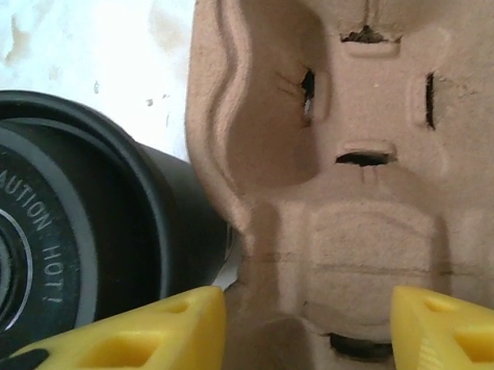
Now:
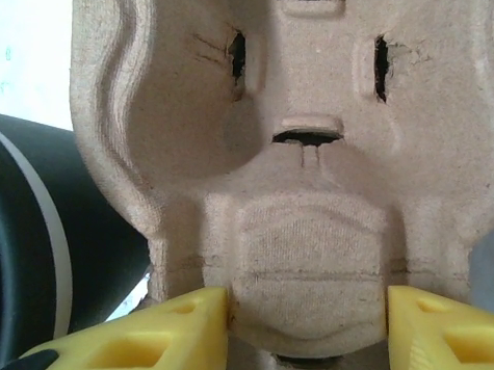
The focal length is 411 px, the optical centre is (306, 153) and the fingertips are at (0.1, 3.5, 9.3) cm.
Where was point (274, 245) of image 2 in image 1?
[340, 243]
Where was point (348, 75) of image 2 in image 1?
[402, 106]
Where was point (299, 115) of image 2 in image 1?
[358, 140]
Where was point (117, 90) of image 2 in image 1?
[220, 116]
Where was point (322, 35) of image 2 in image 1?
[380, 72]
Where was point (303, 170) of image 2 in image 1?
[363, 185]
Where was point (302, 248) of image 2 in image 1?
[363, 247]
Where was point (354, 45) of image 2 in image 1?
[407, 80]
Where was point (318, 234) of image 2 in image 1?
[377, 235]
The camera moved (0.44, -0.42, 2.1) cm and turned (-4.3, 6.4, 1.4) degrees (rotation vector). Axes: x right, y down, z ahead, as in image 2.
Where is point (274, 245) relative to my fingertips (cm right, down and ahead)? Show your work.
Match in image 1: (340, 243)
Lens distortion: small
Without the rotation = (340, 243) rotated by (4.3, -6.4, -1.4) degrees = (296, 211)
Shift in y = 211 - 245 = -34 px
Pixels from centre = 211 - 153 = 58 px
Depth = (focal length · move down - pixels from centre · move ahead) / shift = (411 · (-0.42) - 58 · 2.1) / (-34) = (-172.62 - 121.8) / (-34) = -294.42 / (-34) = 8.7 cm
Right of the camera = (x - centre x) · depth / focal length = (274 - 306) · 8.7 / 411 = -0.7 cm
Down from the camera = (y - centre y) · depth / focal length = (245 - 153) · 8.7 / 411 = 1.9 cm
From the fingertips = (right, down, depth) - fingertips = (-0.7, 1.9, 8.7) - (0.1, 3.5, 9.3) = (-0.8, -1.6, -0.6) cm
Would closing now pinch that exact spot? maybe
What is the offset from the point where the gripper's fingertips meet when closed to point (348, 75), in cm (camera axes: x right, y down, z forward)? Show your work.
Match in image 1: (402, 106)
Lens distortion: small
Without the rotation = (402, 106) rotated by (4.3, -6.4, -1.4) degrees = (354, 74)
Shift in x = 354 - 348 = 6 px, too small to triangulate
Depth by eye ≈ 12.6 cm
Right of the camera = (x - centre x) · depth / focal length = (348 - 306) · 12.6 / 411 = 1.3 cm
Down from the camera = (y - centre y) · depth / focal length = (75 - 153) · 12.6 / 411 = -2.4 cm
From the fingertips = (right, down, depth) - fingertips = (1.3, -2.4, 12.6) - (0.1, 3.5, 9.3) = (1.2, -5.9, 3.3) cm
Would closing now pinch that exact spot? no
